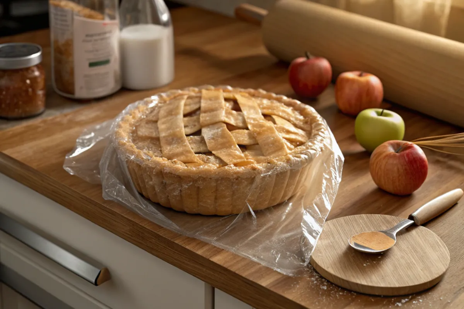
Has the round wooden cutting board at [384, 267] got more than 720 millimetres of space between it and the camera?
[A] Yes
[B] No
[A] Yes

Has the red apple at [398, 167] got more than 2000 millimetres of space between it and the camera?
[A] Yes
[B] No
[B] No

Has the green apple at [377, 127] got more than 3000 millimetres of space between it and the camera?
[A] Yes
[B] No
[B] No

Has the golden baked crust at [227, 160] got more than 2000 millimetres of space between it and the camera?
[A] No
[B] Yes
[A] No

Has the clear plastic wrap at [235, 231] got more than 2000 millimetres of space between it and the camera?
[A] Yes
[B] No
[B] No

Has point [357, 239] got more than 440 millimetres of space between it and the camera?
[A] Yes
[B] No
[A] Yes

